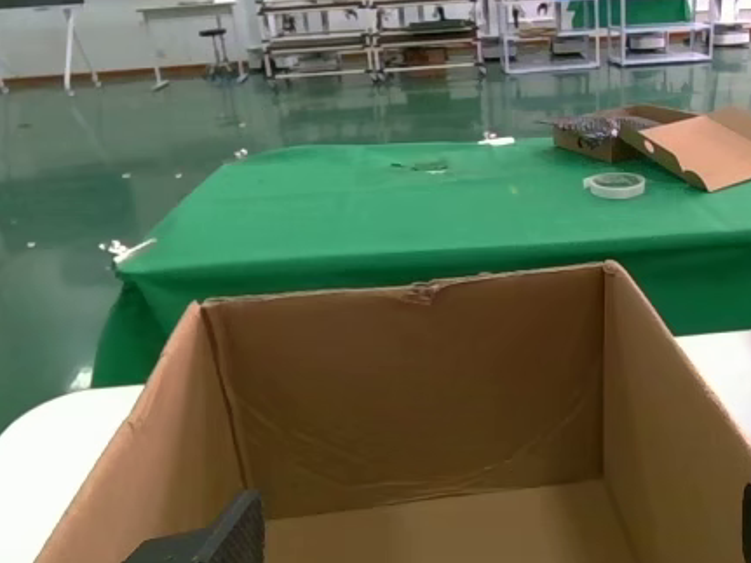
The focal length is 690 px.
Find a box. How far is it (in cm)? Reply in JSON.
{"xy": [506, 455], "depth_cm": 44.0}
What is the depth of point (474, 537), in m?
0.411
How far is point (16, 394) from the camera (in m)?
2.143
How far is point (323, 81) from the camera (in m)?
6.492
